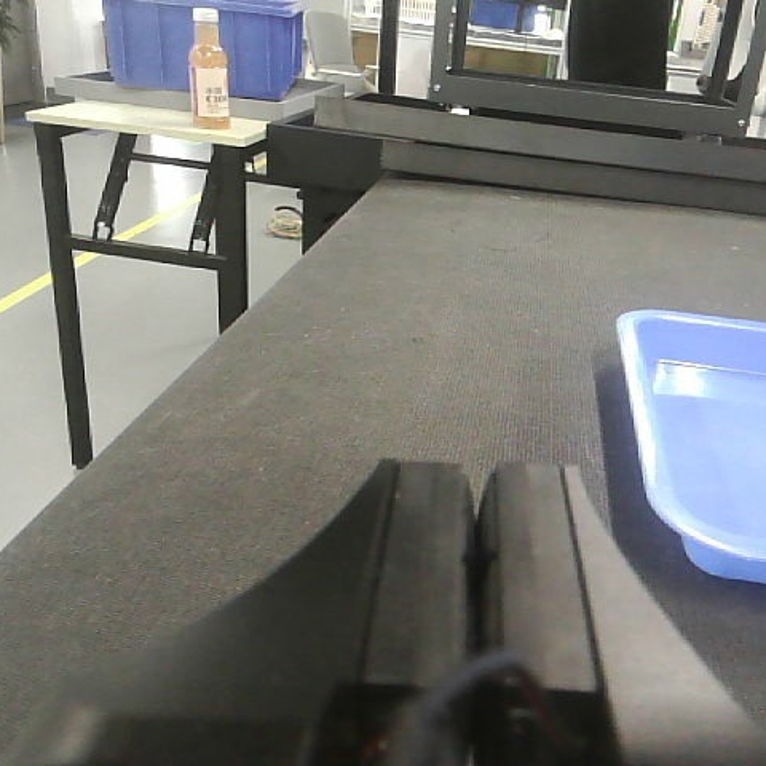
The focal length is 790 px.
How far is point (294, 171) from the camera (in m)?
1.090
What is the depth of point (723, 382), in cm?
52.3
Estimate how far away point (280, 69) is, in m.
1.434
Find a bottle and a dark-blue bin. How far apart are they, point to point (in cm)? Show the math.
Bottle: pixel (209, 69), depth ≈ 127.6 cm
Dark-blue bin: pixel (161, 40), depth ≈ 138.7 cm
Offset in the image plane ≈ 14.8 cm
Depth offset = 138.7 - 127.6 = 11.1 cm
Straight-line distance = √(offset in the image plane² + depth offset²) = √(14.8² + 11.1²) = 18.5 cm
